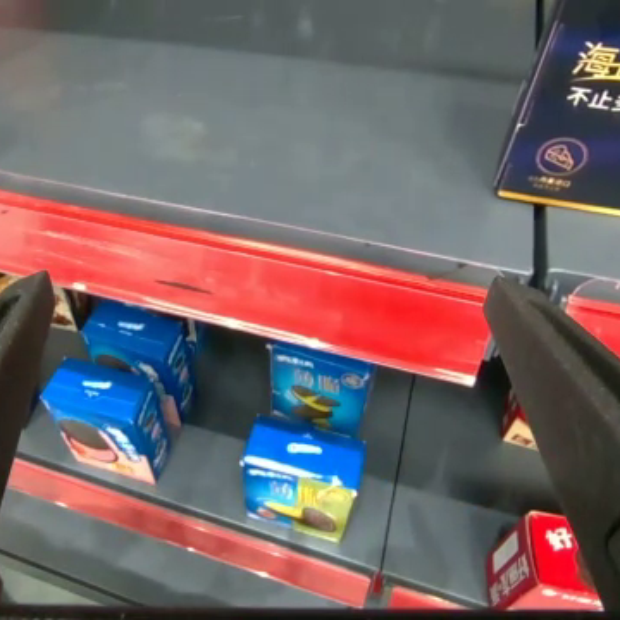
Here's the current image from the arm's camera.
Prompt: I'd like the distance from the camera to the dark-blue box at pixel column 302, row 462.
Response: approximately 49.4 cm

Prompt: Check whether the width of the dark-blue box at pixel column 302, row 462 is under 7 cm.
Response: no

